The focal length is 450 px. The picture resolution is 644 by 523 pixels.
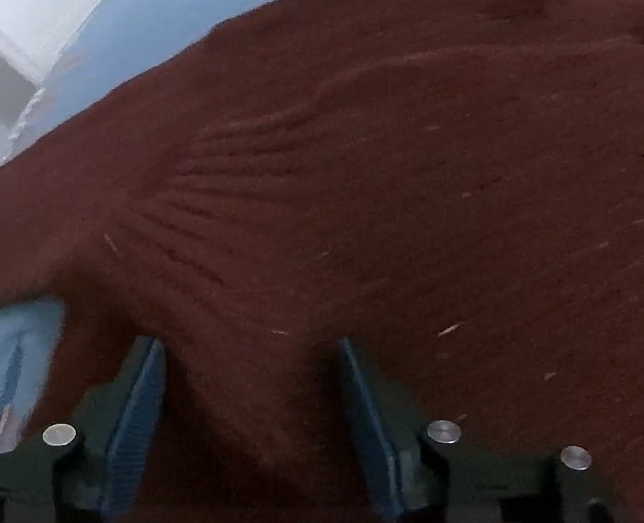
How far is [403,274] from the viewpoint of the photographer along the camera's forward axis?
12.8cm

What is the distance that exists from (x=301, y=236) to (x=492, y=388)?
0.253 ft

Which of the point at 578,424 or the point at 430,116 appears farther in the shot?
the point at 430,116

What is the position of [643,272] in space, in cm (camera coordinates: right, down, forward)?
(8.9, 0.5, 10.2)

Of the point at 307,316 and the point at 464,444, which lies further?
the point at 307,316

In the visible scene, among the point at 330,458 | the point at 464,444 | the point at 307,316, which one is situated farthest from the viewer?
the point at 307,316

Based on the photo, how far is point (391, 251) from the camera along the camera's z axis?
0.13m

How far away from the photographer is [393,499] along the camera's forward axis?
70 millimetres

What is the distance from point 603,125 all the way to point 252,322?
0.13 metres

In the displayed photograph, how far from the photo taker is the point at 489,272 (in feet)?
0.39

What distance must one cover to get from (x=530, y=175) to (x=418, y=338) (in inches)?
2.35

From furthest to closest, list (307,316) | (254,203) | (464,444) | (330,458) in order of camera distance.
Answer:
(254,203) > (307,316) > (330,458) > (464,444)

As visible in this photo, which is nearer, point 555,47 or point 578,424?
point 578,424

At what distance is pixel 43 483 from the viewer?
59mm

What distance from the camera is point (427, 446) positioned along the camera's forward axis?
78 mm

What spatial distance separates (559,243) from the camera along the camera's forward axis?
116mm

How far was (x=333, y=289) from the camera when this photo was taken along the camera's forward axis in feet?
0.44

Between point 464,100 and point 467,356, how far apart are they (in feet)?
0.29

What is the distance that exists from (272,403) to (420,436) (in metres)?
0.05

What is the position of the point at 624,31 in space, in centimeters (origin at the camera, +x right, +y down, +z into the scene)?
(12.4, -8.5, 13.3)

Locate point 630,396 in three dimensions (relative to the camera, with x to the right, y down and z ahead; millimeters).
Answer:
(79, 35, 92)

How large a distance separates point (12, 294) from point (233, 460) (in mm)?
175

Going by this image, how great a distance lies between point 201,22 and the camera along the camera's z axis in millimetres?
268
